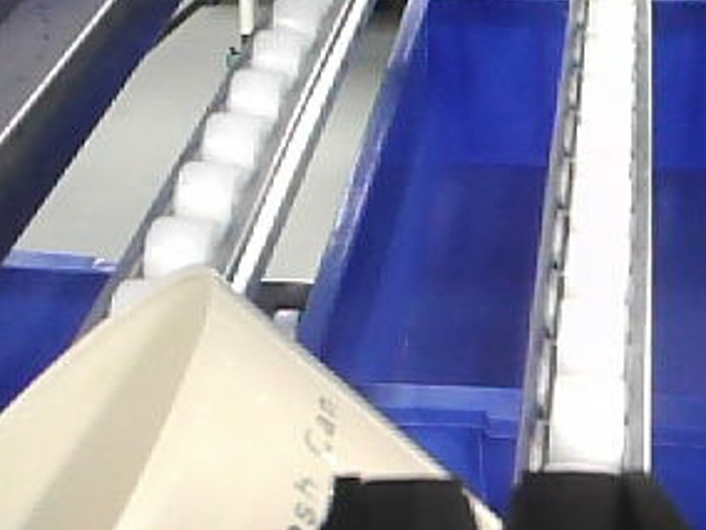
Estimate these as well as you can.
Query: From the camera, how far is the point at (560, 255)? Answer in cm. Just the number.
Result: 43.2
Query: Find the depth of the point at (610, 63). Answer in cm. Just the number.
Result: 53.6
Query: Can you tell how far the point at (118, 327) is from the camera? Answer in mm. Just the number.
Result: 289
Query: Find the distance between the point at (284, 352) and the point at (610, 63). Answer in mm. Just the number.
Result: 328
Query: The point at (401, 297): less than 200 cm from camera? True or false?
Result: true
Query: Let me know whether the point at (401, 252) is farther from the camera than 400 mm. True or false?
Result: true
